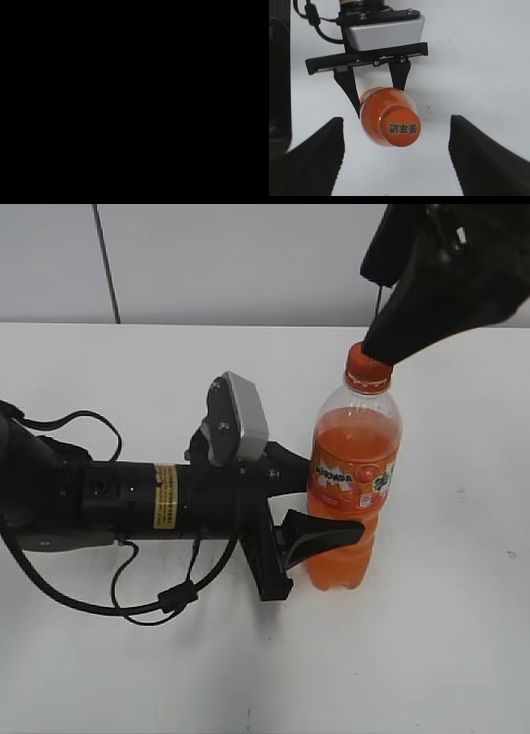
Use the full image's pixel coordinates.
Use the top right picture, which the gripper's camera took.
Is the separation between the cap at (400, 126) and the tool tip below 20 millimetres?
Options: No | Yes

No

